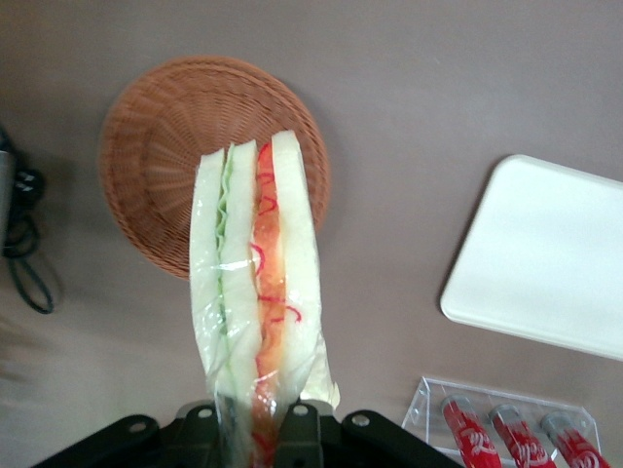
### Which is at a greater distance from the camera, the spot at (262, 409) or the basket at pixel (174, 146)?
The basket at pixel (174, 146)

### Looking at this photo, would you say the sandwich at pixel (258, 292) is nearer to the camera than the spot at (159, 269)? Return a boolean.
True

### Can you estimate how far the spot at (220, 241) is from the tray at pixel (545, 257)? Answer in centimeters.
57.8 centimeters

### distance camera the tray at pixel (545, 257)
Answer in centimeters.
56.9 centimeters

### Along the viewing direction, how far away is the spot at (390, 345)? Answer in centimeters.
62.6 centimeters

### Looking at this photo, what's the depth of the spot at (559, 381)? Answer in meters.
0.649 meters

